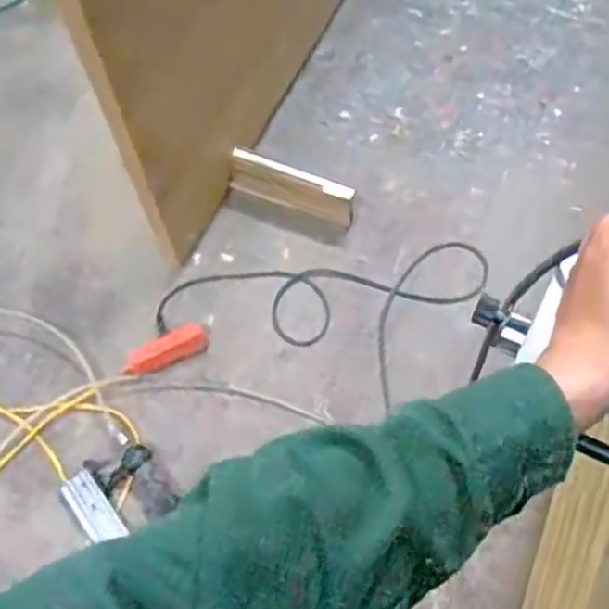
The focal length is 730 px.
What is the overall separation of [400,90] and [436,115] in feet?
0.344

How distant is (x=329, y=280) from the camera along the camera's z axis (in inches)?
58.34

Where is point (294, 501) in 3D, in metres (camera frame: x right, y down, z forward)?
(-0.004, 0.078, 0.289)

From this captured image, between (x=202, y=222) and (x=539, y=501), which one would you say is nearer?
(x=539, y=501)

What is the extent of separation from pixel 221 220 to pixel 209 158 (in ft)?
0.420

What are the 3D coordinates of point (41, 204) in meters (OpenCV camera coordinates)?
(-0.577, -0.220, 1.626)

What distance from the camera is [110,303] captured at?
5.063ft

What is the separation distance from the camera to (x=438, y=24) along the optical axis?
1.797 meters

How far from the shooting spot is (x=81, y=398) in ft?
4.618

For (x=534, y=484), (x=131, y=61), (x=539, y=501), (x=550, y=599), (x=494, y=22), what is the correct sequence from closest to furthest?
1. (x=534, y=484)
2. (x=550, y=599)
3. (x=539, y=501)
4. (x=131, y=61)
5. (x=494, y=22)

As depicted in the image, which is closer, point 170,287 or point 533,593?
point 533,593

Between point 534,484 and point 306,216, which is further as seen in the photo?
point 306,216

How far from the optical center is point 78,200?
1616 millimetres

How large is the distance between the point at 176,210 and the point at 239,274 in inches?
7.40

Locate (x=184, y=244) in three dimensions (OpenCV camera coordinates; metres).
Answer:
(-0.248, -0.125, 1.529)

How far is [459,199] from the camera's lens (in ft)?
5.245

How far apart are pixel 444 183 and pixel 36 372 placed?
3.127 feet

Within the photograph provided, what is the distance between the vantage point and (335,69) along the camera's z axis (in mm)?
1726

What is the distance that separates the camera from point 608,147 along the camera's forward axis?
160.0 cm

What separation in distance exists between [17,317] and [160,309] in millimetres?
303

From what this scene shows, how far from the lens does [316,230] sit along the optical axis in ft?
5.096

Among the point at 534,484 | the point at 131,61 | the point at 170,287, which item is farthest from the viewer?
the point at 170,287

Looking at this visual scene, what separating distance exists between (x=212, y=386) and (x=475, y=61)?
99.7 centimetres
